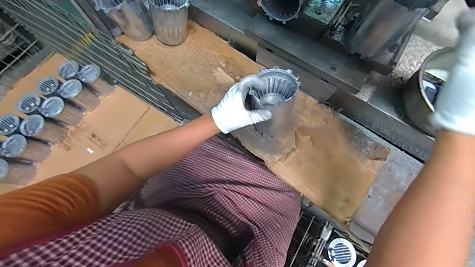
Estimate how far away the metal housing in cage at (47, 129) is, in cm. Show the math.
Edge pixels: (21, 122), (66, 136)
True span ≈ 20.1 cm
Apparent span = √((66 − 21)² + (136 − 122)²) = 47 px
Focal length ≈ 200 px
Distance from the camera = focal length × true span / apparent span = 200 × 20.1 / 47 = 85.5 cm
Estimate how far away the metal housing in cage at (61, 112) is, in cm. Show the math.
Edge pixels: (43, 101), (78, 123)
True span ≈ 17.9 cm
Apparent span = √((78 − 43)² + (123 − 101)²) = 41 px
Distance from the camera = focal length × true span / apparent span = 200 × 17.9 / 41 = 87.3 cm
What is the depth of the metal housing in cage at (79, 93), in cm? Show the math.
Edge pixels: (62, 84), (98, 105)
True span ≈ 18.7 cm
Apparent span = √((98 − 62)² + (105 − 84)²) = 42 px
Distance from the camera = focal length × true span / apparent span = 200 × 18.7 / 42 = 89.0 cm
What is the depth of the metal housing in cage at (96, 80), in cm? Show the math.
Edge pixels: (81, 67), (113, 91)
True span ≈ 18.7 cm
Apparent span = √((113 − 81)² + (91 − 67)²) = 40 px
Distance from the camera = focal length × true span / apparent span = 200 × 18.7 / 40 = 93.5 cm
